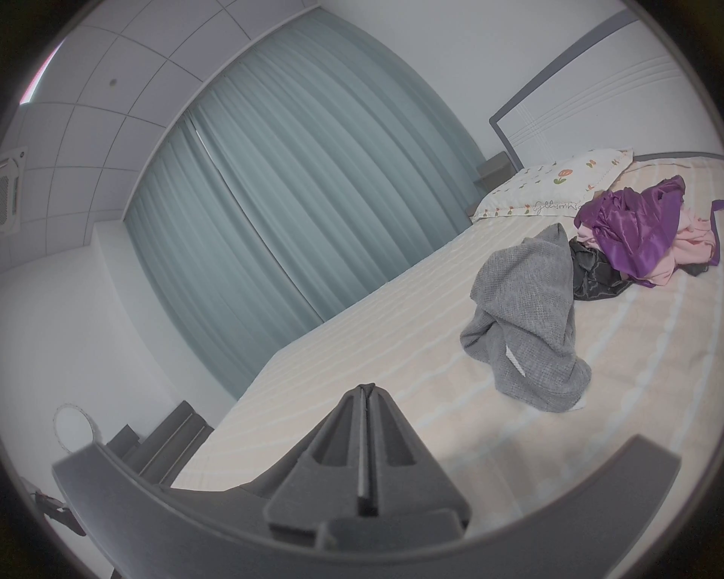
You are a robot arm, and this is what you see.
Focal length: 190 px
How much farther than pixel x=474, y=331 is pixel x=259, y=255 from the camera, in mm? No need to be exact.
=> 1120 mm
For this image, is the camera closer to pixel x=464, y=289 or not, when compared with pixel x=405, y=142?
=> yes
Say which is nearer to the lens: pixel x=283, y=209 or pixel x=229, y=361.
=> pixel x=283, y=209
I'd like the distance from the camera to pixel x=489, y=165. Give it in mm. No need to be exact.
=> 1028 mm
